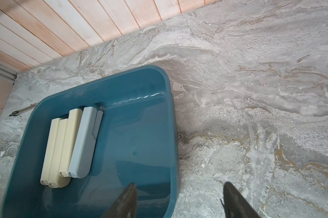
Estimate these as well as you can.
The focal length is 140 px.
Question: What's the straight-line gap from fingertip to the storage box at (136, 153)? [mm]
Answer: 215 mm.

